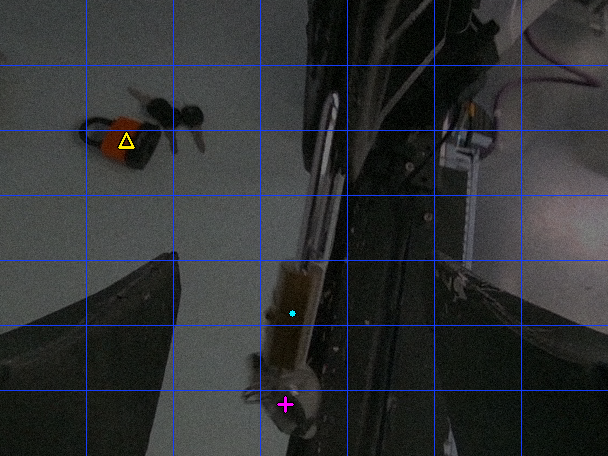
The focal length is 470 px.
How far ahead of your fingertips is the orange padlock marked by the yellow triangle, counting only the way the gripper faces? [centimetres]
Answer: 24.5
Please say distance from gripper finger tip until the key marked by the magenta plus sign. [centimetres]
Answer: 4.3
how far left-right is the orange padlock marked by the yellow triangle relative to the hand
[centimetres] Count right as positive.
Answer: -16.5
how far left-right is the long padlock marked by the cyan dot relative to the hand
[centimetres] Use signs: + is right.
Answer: -0.2
